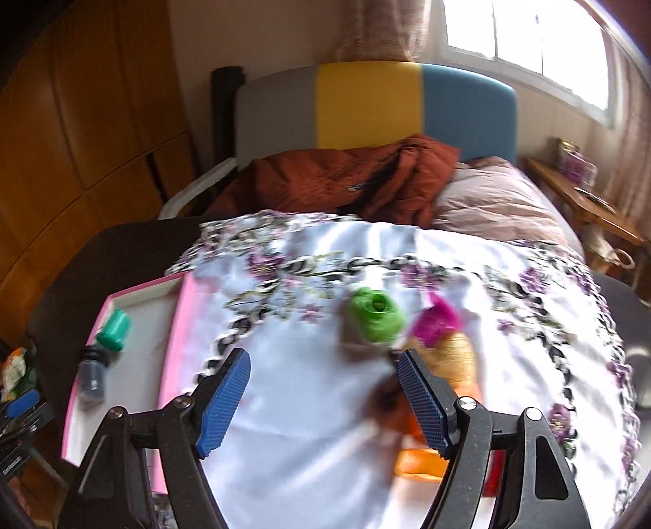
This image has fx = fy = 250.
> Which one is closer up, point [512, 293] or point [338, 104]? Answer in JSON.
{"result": "point [512, 293]"}
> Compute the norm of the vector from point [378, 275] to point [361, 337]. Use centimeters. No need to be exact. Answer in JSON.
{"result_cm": 10}
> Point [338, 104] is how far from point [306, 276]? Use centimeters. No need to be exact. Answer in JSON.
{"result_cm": 74}
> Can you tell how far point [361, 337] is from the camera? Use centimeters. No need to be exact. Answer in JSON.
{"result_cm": 27}
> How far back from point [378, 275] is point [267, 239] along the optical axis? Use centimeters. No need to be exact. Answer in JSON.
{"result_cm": 8}
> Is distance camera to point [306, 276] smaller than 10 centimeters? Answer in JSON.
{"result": false}
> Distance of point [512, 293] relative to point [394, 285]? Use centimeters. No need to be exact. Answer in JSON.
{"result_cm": 18}
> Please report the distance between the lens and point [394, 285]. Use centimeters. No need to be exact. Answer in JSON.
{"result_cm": 32}
